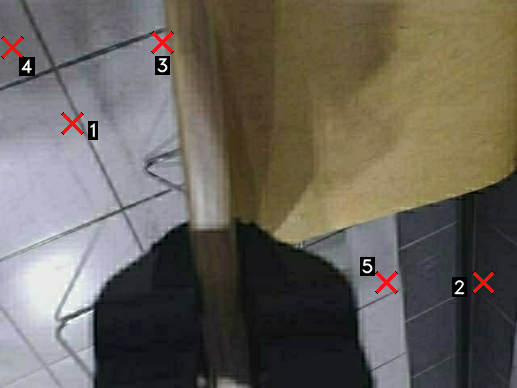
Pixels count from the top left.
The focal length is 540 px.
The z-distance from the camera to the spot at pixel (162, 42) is 852 millimeters.
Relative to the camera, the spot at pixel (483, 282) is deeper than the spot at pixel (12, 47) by 692 millimeters.
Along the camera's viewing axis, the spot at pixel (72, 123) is 870 millimeters out.
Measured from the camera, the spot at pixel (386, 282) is 1272 millimeters away.
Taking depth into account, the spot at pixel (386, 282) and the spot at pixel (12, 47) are 920 millimeters apart.
